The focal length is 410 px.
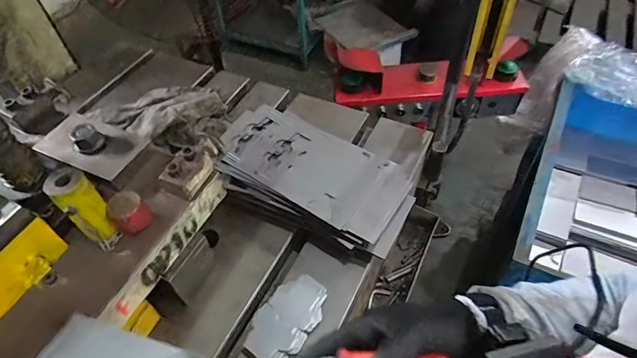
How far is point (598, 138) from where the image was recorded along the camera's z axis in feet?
5.018

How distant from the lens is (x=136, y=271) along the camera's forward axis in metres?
0.476

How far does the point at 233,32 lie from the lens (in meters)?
2.652

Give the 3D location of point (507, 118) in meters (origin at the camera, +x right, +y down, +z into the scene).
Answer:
(0.667, -0.212, 1.453)

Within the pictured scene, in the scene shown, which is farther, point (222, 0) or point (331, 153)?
point (222, 0)

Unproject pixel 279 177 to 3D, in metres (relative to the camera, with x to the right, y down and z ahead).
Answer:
(-0.060, -0.003, 0.639)

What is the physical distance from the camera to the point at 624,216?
132.6 centimetres

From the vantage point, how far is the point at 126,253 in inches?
19.21

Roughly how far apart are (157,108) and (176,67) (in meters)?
0.306

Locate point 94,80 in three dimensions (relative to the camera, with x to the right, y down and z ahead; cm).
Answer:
(-51.6, -22.8, 95.0)

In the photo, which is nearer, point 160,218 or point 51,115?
point 160,218

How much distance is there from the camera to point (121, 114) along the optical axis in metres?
0.800

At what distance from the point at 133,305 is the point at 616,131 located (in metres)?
1.667

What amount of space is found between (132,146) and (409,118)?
931 millimetres

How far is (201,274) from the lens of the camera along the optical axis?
59.0 cm

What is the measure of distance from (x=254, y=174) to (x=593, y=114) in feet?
4.386

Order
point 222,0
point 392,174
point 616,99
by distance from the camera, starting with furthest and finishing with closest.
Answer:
1. point 222,0
2. point 616,99
3. point 392,174

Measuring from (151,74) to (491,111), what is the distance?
101.3 cm

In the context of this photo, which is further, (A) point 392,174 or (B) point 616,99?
(B) point 616,99

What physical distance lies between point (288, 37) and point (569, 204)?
1.893 meters

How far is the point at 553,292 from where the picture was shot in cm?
38.5

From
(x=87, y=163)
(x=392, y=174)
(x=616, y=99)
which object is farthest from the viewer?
(x=616, y=99)

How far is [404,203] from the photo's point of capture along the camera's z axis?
633 mm
